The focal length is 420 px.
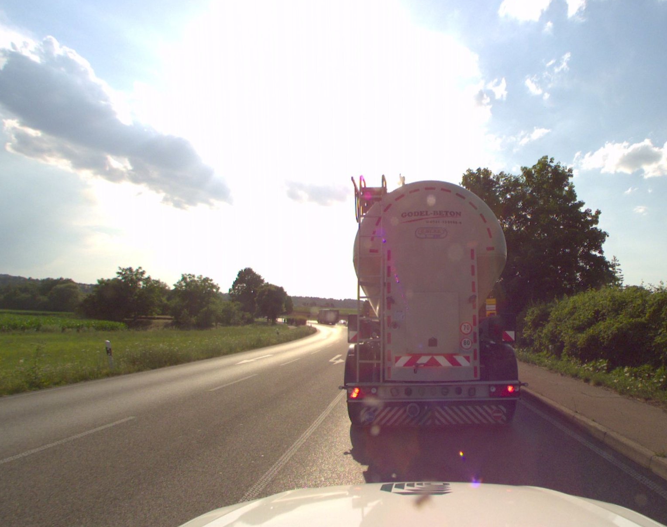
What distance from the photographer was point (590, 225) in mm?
26394

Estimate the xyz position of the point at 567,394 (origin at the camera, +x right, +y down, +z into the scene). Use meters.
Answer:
(4.57, 2.48, 7.40)

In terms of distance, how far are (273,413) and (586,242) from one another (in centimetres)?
2303

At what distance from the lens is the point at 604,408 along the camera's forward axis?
5.94 metres

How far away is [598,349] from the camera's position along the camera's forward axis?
991 centimetres

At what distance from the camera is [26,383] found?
37.0 feet

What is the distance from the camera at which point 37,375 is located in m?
11.5

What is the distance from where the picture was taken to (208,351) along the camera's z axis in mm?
21398

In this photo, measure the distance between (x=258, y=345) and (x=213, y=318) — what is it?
42530 millimetres

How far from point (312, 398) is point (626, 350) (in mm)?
7653

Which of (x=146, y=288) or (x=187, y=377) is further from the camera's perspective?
(x=146, y=288)

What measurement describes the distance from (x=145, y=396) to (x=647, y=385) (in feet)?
33.9

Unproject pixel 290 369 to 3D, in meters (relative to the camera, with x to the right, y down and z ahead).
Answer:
(-1.39, 3.60, 14.73)

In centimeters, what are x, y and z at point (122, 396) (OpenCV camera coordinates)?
(-442, 285, 973)

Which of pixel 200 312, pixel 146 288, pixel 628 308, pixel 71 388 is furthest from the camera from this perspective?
pixel 146 288

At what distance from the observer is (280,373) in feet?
44.3

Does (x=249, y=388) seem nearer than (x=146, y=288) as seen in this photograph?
Yes

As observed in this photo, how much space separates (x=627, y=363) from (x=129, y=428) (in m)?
10.4

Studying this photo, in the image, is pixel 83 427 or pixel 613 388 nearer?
pixel 83 427

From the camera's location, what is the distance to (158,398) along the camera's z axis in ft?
30.8

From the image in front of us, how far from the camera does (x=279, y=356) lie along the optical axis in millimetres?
20687

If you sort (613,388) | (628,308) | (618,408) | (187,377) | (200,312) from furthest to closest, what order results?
(200,312)
(187,377)
(628,308)
(613,388)
(618,408)

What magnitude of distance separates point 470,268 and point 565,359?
8.68 metres
